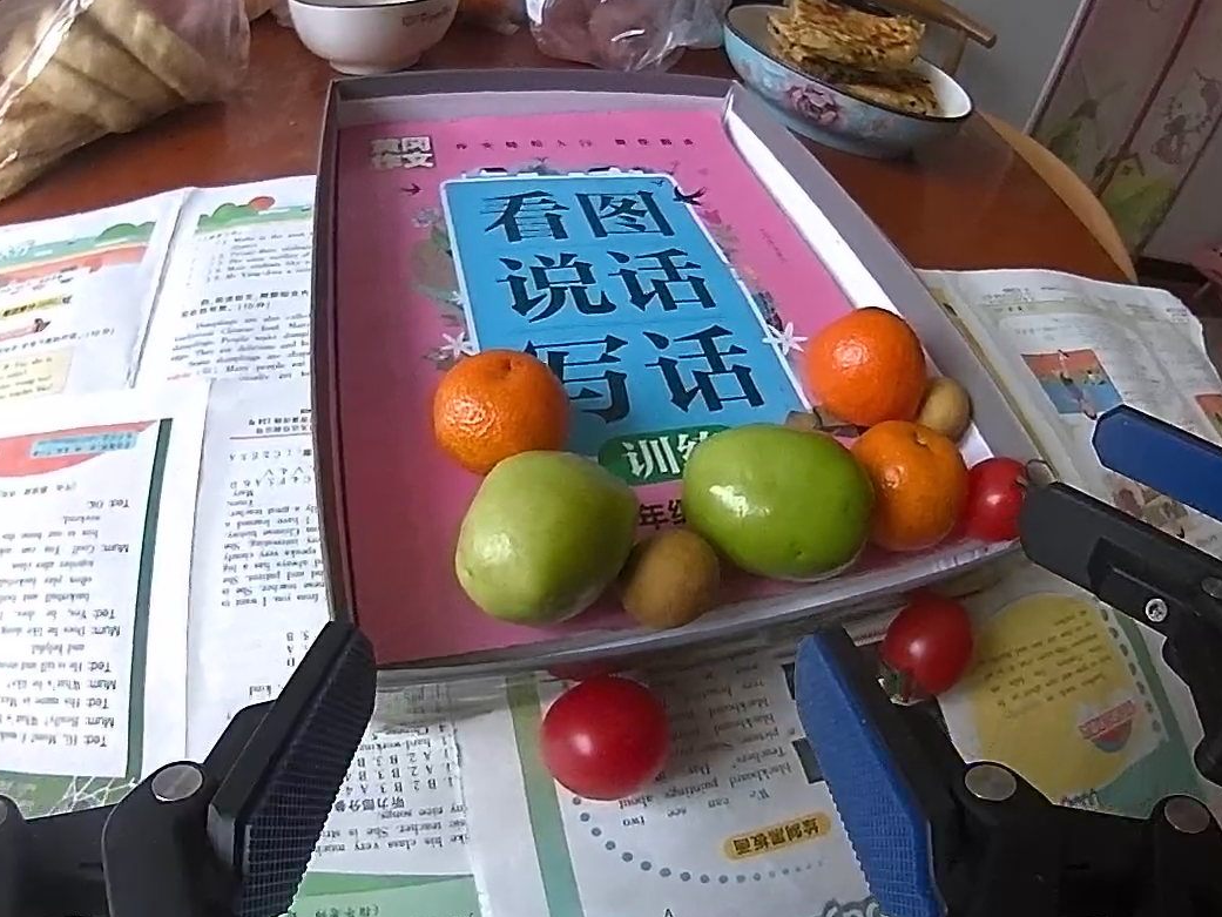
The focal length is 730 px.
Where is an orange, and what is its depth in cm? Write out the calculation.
Pixel: (499, 402)
Edges: (433, 428), (563, 387)
Span in pixels = sqrt((563 - 433)^2 + (428 - 387)^2) = 136 px
Real span ≈ 3.9 cm
Distance = focal length * real span / span in pixels = 730 * 3.9 / 136 = 20.9 cm
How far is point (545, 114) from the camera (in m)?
0.362
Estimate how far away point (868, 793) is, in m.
0.079
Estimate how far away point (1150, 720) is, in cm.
19.9
